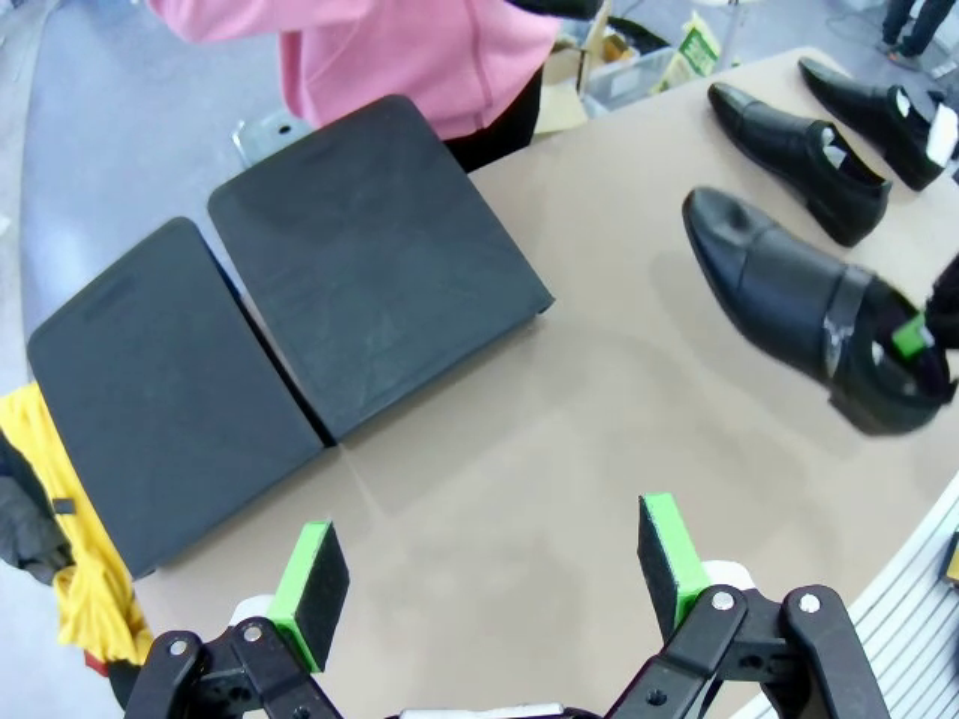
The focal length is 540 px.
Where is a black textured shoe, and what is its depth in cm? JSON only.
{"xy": [814, 310], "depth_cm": 35.4}
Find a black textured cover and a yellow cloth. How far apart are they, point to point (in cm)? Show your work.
Black textured cover: at (381, 270), depth ≈ 44.2 cm
Yellow cloth: at (101, 617), depth ≈ 73.0 cm
Offset in the image plane ≈ 79.8 cm
Depth offset = 73.0 - 44.2 = 28.8 cm
Distance = sqrt(offset in the image plane^2 + depth offset^2) = sqrt(79.8^2 + 28.8^2) = 84.8 cm
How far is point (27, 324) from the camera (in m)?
1.621
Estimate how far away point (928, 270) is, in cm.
52.3
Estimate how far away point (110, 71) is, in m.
2.196
